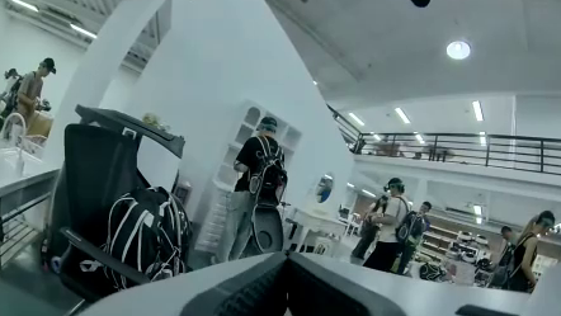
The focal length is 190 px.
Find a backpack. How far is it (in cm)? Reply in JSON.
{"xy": [268, 182], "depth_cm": 165.9}
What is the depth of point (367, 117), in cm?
682.2
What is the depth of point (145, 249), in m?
0.508
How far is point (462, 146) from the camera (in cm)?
416.7
